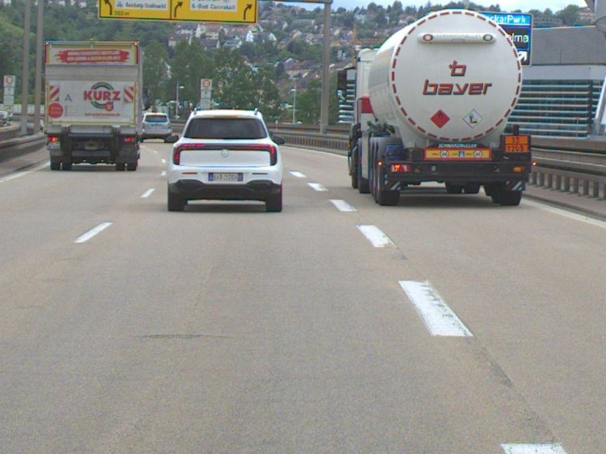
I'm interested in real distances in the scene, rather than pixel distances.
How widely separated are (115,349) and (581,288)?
706cm

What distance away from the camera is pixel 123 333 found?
58.3ft

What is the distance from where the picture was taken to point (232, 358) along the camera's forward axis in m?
16.0

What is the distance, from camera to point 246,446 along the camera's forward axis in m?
11.8

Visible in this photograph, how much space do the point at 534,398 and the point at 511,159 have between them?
2785 cm

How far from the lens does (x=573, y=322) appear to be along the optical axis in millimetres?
18980

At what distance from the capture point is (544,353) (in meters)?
16.5

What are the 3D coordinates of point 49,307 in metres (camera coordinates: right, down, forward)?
(-2.00, 0.63, 19.84)

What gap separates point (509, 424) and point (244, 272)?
11.8m

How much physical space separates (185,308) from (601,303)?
345 cm

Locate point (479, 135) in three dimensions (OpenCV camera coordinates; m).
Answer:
(2.96, -1.53, 41.81)

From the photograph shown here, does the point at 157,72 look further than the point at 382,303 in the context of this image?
Yes

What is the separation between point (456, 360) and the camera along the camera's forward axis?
1598cm

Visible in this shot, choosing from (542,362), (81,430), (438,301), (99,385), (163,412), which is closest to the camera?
(81,430)

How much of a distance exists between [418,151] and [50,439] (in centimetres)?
3083

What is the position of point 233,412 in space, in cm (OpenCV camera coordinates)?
(-36, 96, 1311)

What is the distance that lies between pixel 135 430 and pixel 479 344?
525 cm

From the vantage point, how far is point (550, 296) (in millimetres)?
21547

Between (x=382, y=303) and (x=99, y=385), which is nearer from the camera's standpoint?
(x=99, y=385)

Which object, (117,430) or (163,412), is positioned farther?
(163,412)

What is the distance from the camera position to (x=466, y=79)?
41.8 meters

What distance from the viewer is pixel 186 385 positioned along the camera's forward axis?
1439cm

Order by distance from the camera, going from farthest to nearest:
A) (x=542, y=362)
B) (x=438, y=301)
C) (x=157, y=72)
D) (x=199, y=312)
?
1. (x=157, y=72)
2. (x=438, y=301)
3. (x=199, y=312)
4. (x=542, y=362)
